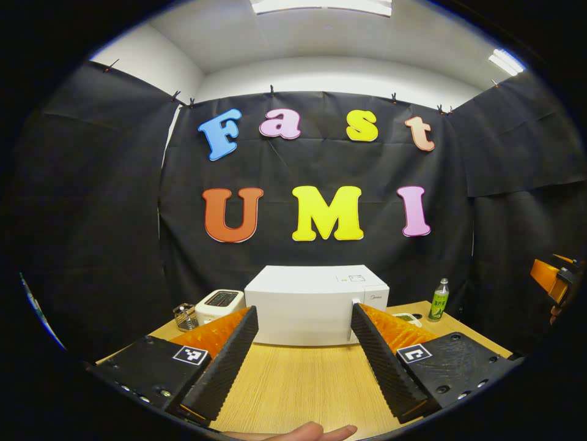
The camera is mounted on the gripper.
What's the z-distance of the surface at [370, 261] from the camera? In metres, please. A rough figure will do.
~0.87 metres.

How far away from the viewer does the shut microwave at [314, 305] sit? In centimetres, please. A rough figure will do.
~47 centimetres.

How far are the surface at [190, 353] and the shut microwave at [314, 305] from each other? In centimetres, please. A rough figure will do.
~46 centimetres.

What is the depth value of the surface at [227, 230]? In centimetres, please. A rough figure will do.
~91 centimetres.

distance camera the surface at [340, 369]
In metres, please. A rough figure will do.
~0.36 metres.

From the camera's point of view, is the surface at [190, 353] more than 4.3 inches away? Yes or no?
No.

